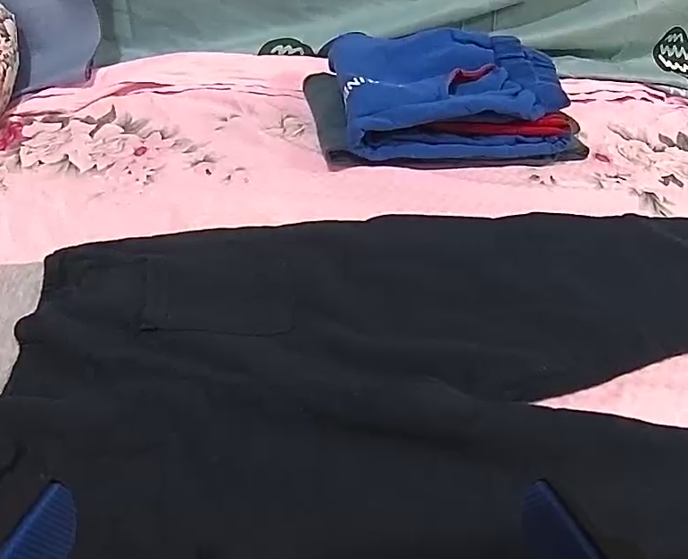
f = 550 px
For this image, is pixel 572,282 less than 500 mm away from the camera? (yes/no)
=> yes
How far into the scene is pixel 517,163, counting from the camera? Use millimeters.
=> 471
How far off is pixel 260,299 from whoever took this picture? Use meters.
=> 0.31
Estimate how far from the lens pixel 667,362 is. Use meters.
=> 0.28
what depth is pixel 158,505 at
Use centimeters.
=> 18
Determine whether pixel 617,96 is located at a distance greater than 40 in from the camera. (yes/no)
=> no
